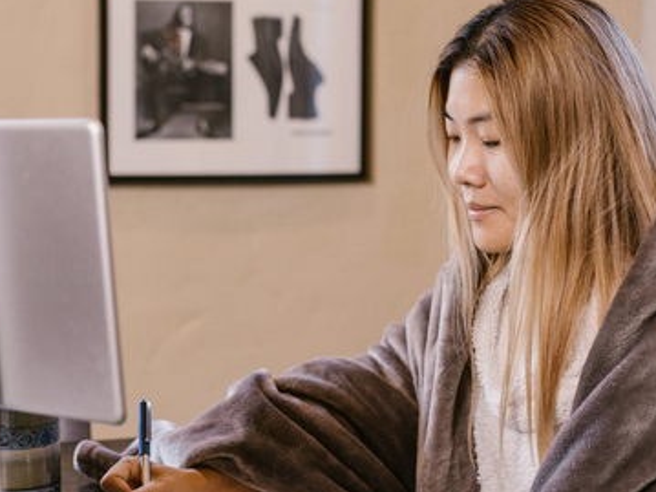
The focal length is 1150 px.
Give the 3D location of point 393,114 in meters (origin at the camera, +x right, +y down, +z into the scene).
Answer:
(0.16, -0.32, 2.84)

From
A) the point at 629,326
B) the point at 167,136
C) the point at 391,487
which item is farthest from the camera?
the point at 167,136

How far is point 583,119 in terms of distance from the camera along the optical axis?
148 centimetres

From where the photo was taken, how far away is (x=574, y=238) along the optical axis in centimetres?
148

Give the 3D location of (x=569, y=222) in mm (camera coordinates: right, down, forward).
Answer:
(311, -31, 1486)

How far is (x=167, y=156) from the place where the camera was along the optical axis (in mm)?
2716

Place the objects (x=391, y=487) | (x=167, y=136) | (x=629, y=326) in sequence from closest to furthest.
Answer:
1. (x=629, y=326)
2. (x=391, y=487)
3. (x=167, y=136)

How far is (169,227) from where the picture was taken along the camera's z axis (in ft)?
9.00

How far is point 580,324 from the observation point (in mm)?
1530

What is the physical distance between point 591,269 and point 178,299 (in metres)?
1.46

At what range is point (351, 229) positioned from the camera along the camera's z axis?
9.34 feet

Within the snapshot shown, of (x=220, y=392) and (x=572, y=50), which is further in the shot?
(x=220, y=392)

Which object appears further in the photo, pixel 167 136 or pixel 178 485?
pixel 167 136

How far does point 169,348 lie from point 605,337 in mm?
1607

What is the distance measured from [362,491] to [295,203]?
4.48 ft

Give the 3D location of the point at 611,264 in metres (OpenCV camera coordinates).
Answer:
(0.36, 0.02, 1.47)

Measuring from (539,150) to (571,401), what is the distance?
333 millimetres

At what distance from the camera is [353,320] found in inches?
113

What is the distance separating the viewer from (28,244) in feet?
3.43

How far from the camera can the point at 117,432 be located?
8.63 ft

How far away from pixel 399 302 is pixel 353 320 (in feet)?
0.41

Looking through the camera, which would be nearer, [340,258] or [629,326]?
[629,326]

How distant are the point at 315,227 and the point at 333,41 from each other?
0.45 m
